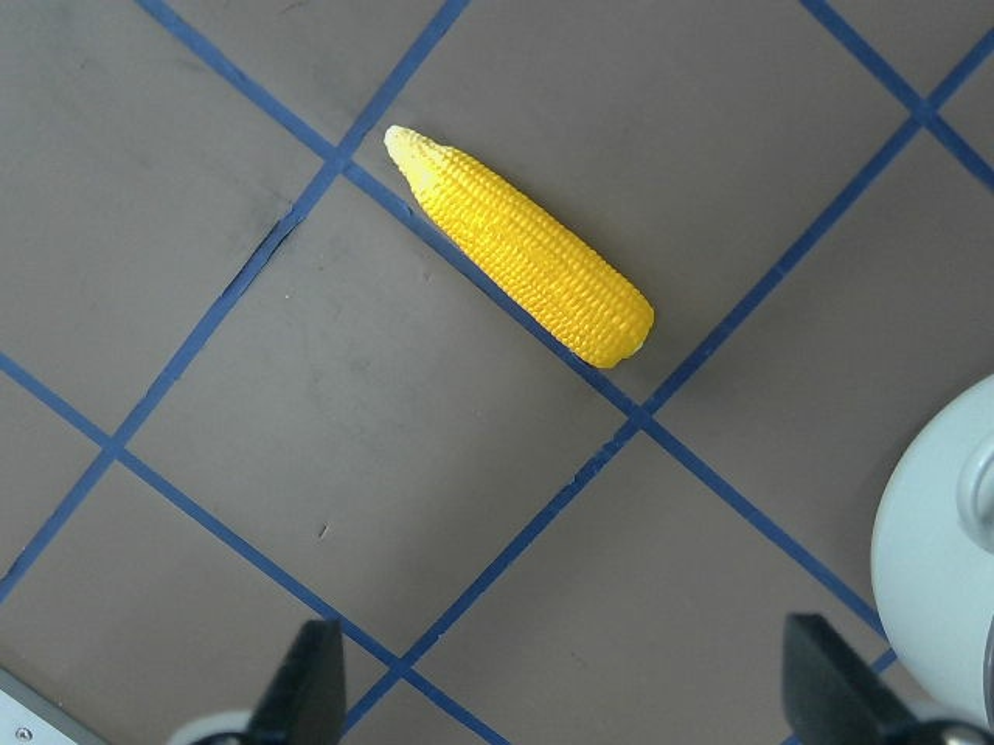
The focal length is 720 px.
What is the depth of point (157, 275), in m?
0.440
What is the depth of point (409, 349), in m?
0.446
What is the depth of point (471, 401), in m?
0.452
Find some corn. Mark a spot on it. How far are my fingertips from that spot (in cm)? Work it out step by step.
Where the fingertips would meet: at (556, 632), depth ≈ 16.0 cm
Corn: at (553, 275), depth ≈ 38.9 cm
Forward = object depth - fingertip depth = 38.9 - 16.0 = 22.9 cm
Right of the fingertips ≈ 1.5 cm
Down from the fingertips ≈ -11.0 cm
Total distance = √(forward² + right² + down²) = √(22.9² + 1.5² + (-11.0)²) = 25.4 cm
